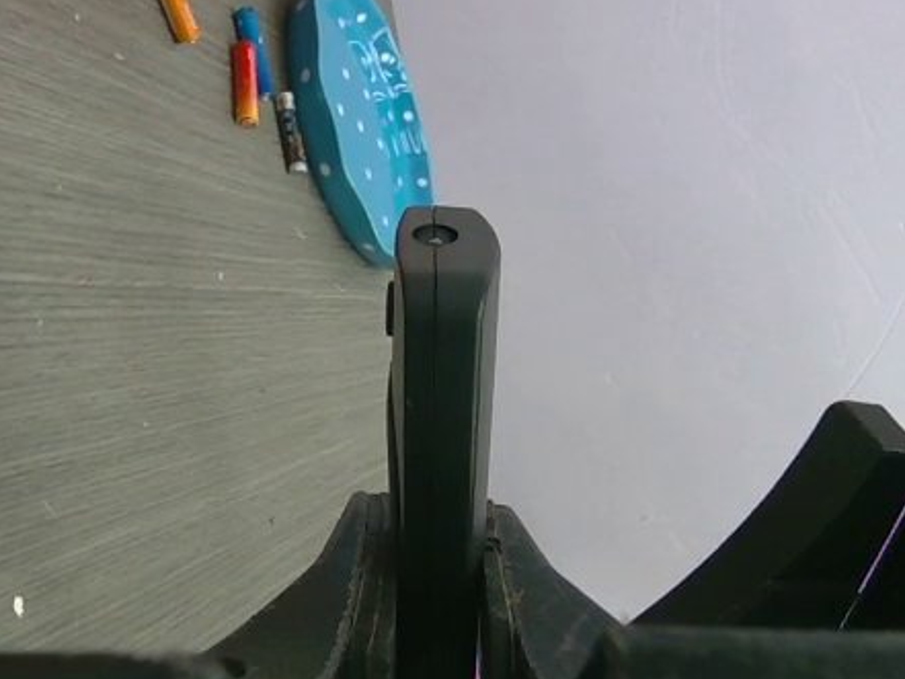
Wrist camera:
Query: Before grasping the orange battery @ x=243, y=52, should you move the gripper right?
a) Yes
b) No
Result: b
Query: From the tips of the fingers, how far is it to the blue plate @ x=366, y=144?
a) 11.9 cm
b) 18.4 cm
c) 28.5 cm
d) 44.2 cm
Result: d
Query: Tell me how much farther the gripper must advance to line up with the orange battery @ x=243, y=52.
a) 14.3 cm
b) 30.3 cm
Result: b
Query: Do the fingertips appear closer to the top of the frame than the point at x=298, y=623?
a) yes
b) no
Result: a
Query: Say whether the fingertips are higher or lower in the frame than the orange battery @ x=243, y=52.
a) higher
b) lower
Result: b
